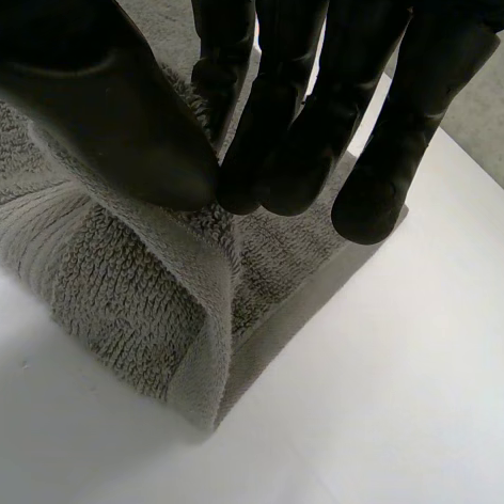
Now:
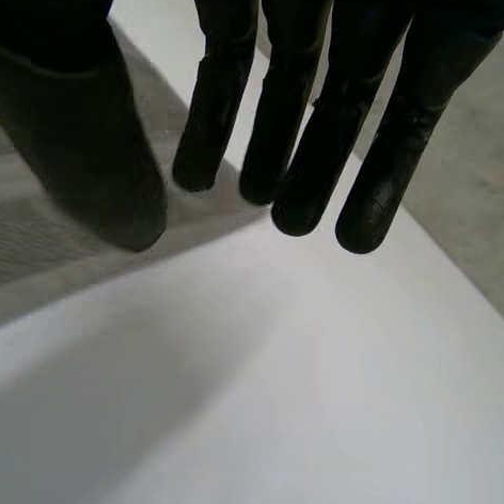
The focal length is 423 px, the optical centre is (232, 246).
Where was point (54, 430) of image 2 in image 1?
[90, 490]
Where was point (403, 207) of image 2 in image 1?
[492, 179]
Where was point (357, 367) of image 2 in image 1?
[472, 377]
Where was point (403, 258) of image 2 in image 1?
[503, 238]
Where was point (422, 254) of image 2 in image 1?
out of view
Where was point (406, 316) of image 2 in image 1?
out of view
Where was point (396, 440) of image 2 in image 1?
out of view
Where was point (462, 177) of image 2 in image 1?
out of view
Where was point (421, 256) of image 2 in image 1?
out of view
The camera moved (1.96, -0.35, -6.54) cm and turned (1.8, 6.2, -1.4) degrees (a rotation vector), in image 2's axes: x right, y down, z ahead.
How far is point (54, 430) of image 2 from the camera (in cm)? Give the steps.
Match in image 1: (90, 490)
Lens distortion: small
With the camera's turn undone = (90, 490) rotated by (-1.8, -6.2, 1.4) degrees = (27, 515)
Parallax in y = 515 - 430 = 85 px
Pixels from centre = 515 - 246 = 269 px
Depth = (focal length · move down - pixels from centre · move ahead) / parallax = (423 · (-0.35) - 269 · (-6.54)) / 85 = (-148.05 - (-1759.26)) / 85 = 1611.21 / 85 = 19.0 cm
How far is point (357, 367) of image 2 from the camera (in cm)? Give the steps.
Match in image 1: (472, 377)
Lens distortion: small
With the camera's turn undone = (472, 377) rotated by (-1.8, -6.2, 1.4) degrees = (414, 389)
Parallax in x = 414 - 357 = 57 px
Pixels from centre = 414 - 232 = 182 px
Depth = (focal length · move right - pixels from centre · move ahead) / parallax = (423 · 1.96 - 182 · (-6.54)) / 57 = (829.08 - (-1190.28)) / 57 = 2019.36 / 57 = 35.4 cm
